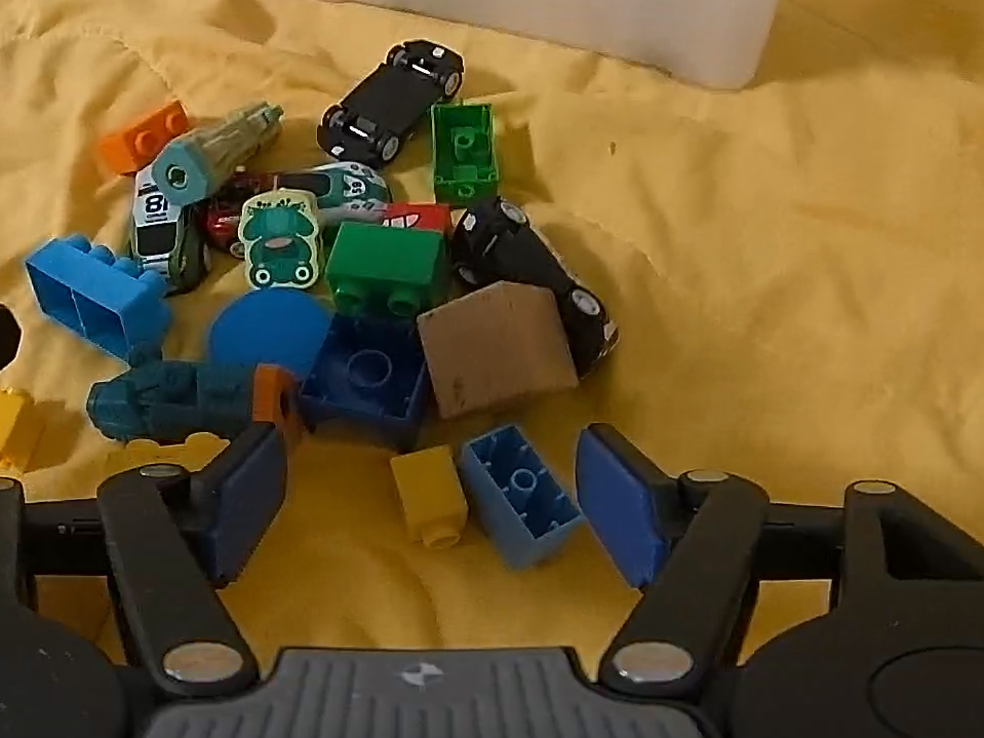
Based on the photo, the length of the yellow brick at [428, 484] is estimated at 25 millimeters.
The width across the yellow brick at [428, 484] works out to 15 millimeters.
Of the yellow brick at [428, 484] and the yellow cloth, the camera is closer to the yellow brick.
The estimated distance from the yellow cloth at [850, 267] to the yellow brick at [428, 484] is 159 millimeters.
